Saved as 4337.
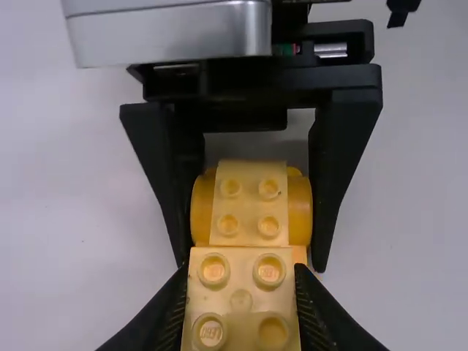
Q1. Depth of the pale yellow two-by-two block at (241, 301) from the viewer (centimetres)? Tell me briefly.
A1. The depth is 8.1 cm.

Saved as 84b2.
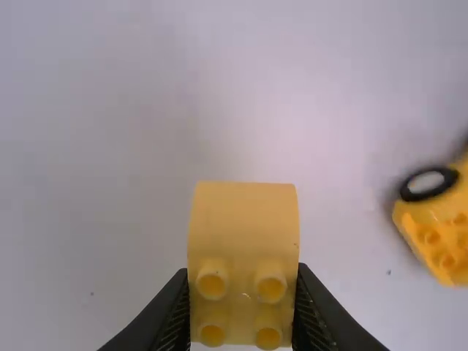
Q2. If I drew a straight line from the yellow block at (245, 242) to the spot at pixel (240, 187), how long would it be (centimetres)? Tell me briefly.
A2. About 1.8 cm.

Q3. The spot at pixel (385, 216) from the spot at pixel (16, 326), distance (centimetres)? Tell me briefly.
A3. It comes to 21.9 cm.

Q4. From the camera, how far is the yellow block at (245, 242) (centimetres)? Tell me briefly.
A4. That's 7.9 cm.

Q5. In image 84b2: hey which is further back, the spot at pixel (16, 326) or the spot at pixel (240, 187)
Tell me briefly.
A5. That would be the spot at pixel (16, 326).

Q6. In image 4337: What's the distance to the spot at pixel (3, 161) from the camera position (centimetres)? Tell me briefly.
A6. Somewhere near 18.6 cm.

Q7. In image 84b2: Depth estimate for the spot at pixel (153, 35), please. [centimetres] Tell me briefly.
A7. The spot at pixel (153, 35) sits about 14.0 cm away.

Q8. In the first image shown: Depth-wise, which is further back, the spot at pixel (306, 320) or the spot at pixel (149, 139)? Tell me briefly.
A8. The spot at pixel (149, 139) is further.

